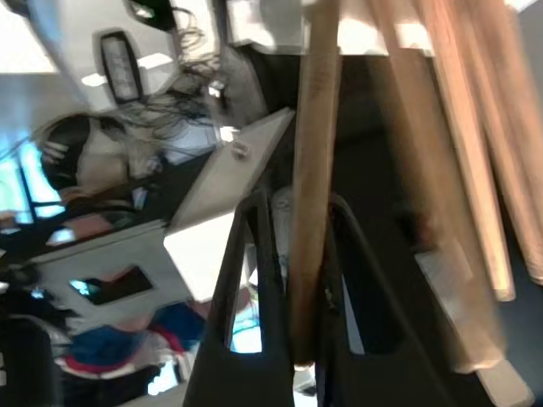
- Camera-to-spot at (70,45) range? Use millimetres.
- Its depth is about 565 millimeters.
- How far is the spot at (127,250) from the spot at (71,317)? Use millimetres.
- About 99 millimeters, straight-line.
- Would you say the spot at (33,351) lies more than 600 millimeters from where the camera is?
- nope
